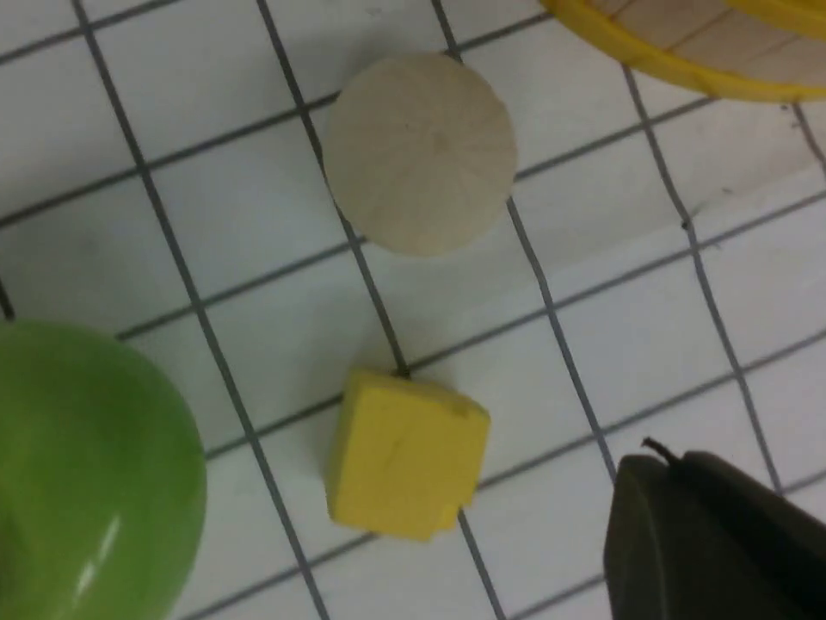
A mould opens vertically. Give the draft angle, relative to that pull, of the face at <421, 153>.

about 87 deg

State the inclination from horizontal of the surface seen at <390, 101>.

about 17 deg

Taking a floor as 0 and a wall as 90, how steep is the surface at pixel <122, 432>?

about 33 deg

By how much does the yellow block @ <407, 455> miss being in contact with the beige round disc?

about 3.3cm

